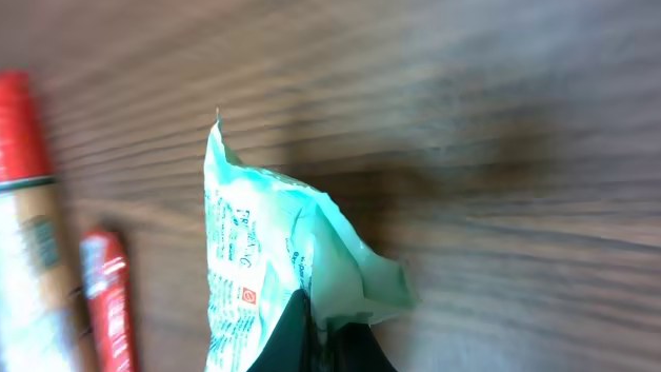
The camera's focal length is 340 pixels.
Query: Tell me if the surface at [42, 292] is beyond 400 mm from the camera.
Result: No
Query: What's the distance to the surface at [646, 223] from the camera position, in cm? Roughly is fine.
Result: 10 cm
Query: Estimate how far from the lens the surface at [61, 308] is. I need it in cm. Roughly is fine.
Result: 22 cm
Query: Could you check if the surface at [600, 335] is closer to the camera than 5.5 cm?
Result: No
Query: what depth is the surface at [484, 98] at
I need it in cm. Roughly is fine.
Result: 11 cm
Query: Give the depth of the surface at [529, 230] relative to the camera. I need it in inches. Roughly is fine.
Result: 4 in
